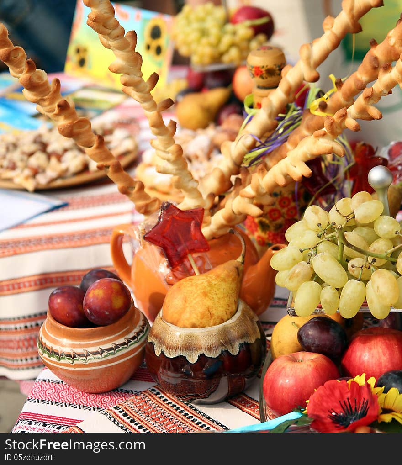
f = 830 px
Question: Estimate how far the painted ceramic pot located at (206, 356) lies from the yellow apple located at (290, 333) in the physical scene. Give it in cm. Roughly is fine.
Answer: 9 cm

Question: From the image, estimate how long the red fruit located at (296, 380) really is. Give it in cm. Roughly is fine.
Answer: 7 cm

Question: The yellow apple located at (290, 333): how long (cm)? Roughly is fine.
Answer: 8 cm

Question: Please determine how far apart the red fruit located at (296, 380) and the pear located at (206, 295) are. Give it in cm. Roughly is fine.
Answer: 12 cm

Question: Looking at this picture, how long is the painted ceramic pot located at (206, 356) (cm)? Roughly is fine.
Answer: 12 cm

